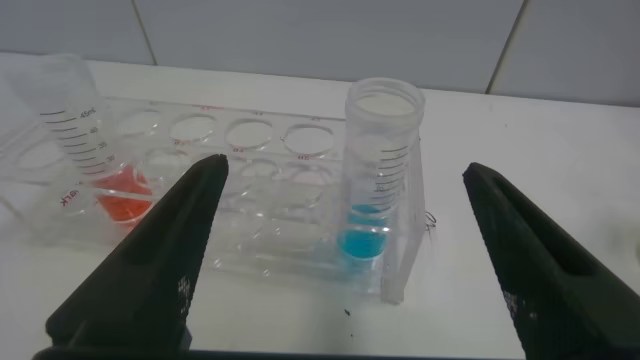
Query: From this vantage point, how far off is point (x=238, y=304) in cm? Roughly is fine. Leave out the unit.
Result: 19
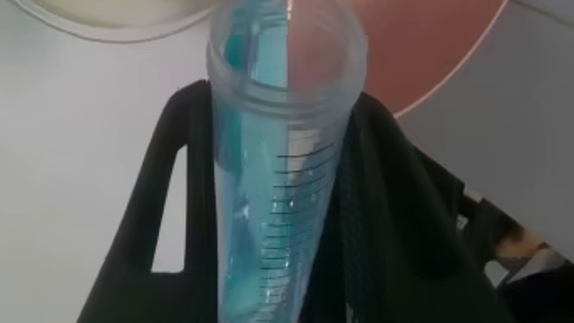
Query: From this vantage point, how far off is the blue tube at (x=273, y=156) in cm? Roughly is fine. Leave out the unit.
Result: 11
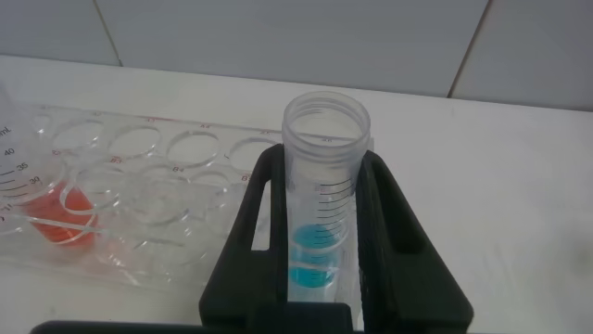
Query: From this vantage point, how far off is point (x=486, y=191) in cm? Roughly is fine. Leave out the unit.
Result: 24
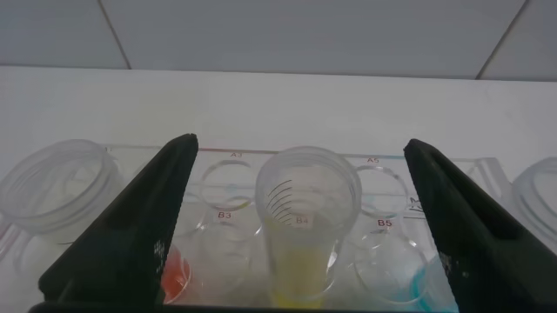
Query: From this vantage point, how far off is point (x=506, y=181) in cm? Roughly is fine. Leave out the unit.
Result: 22
